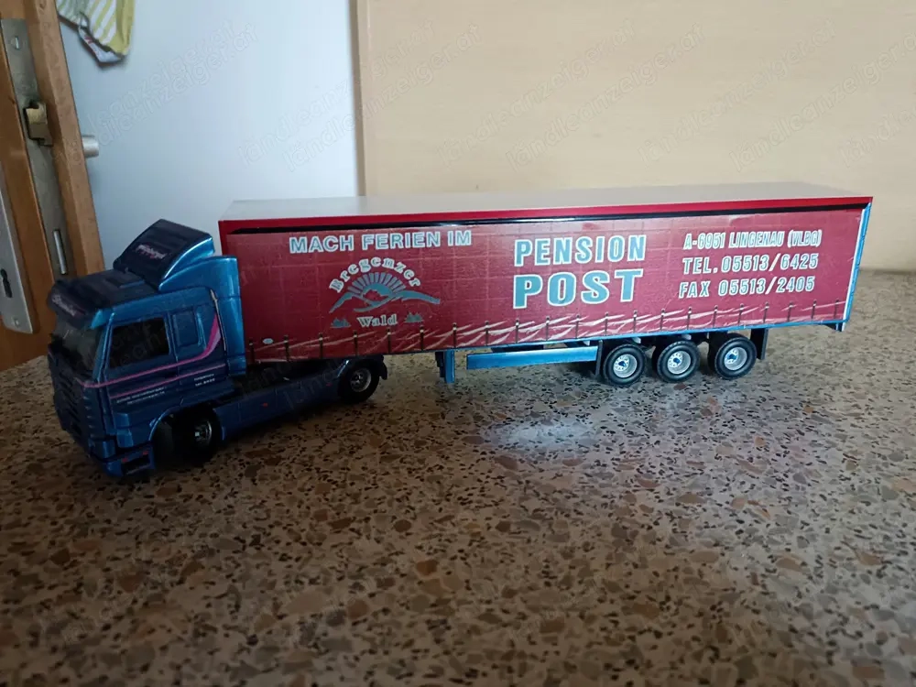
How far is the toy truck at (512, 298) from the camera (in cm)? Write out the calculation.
Endpoints: (49, 362), (868, 228)
Physical span ≈ 37.6 cm
Span in the image = √((868 − 49)² + (362 − 228)²) = 830 px
Focal length ≈ 660 px
Depth = focal length × physical span / span in the image = 660 × 37.6 / 830 = 29.9 cm
